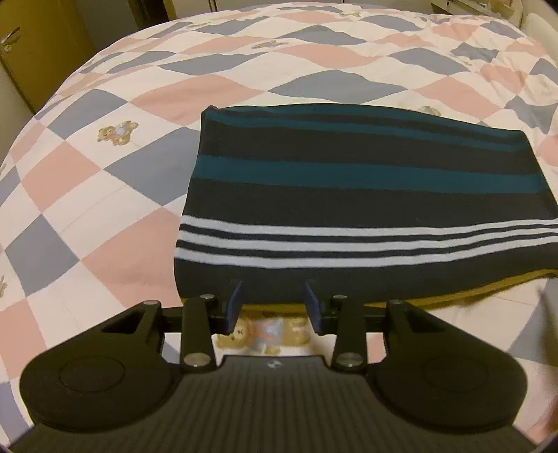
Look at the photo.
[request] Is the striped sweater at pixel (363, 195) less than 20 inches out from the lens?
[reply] Yes.
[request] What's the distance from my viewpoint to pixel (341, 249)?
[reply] Pixel (341, 249) sits about 8.6 inches away.
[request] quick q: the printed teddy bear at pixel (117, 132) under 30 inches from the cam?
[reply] Yes.
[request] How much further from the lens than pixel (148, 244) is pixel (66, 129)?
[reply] Approximately 3.7 inches.
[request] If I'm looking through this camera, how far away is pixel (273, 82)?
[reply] I'd estimate 15.3 inches.
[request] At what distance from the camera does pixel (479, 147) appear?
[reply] Somewhere near 10.6 inches.
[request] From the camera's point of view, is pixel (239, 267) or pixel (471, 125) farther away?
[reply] Pixel (471, 125) is farther.
